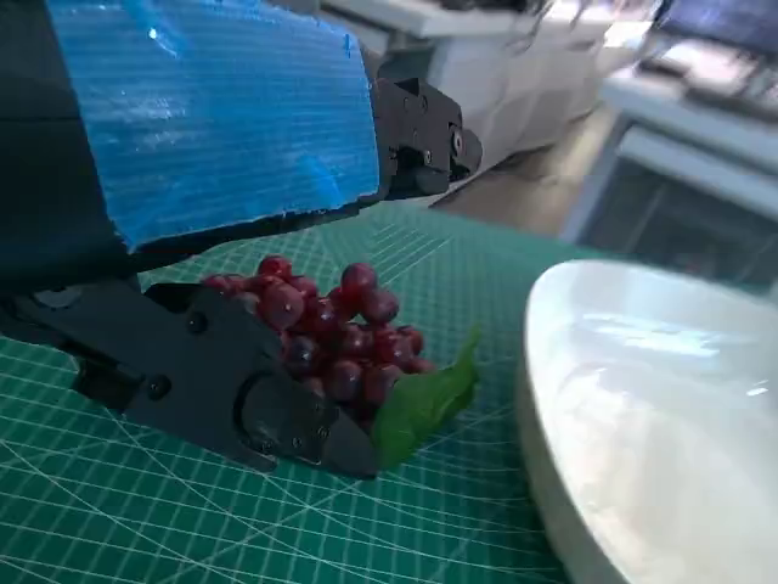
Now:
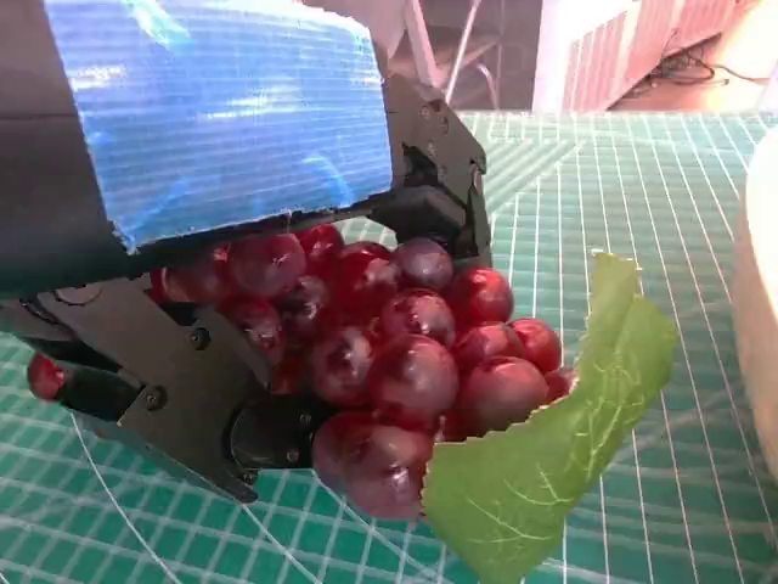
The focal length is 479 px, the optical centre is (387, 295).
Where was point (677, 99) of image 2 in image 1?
[519, 189]
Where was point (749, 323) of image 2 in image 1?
[519, 368]
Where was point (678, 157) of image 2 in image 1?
[504, 262]
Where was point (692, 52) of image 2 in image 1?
[533, 154]
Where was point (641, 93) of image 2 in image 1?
[492, 177]
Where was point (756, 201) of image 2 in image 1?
[530, 309]
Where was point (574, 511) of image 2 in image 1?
[427, 462]
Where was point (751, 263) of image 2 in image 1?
[523, 340]
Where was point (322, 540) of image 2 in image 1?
[287, 472]
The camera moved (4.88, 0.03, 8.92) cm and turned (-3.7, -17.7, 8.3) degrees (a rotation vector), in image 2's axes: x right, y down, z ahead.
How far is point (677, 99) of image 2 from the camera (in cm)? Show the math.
In image 1: (519, 189)
Lens distortion: small
Corrected for the turn = (519, 189) rotated by (3.7, 17.7, -8.3) degrees = (680, 105)
Disparity in y = 105 − 99 = 6 px, too small to triangulate
Depth by eye ≈ 232.3 cm
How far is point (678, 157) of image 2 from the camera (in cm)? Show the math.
In image 1: (504, 262)
Lens distortion: small
Corrected for the turn = (504, 262) rotated by (3.7, 17.7, -8.3) degrees = (671, 193)
Disparity in y = 193 − 157 = 36 px
Pixels from centre = 193 − 295 = -102 px
Depth = (focal length × move down − pixels from centre × move ahead) ÷ disparity = (479 × 0.03 − (-102) × 8.92) ÷ 36 = (14.37 − (-909.84)) ÷ 36 = 924.21 ÷ 36 = 25.7 cm
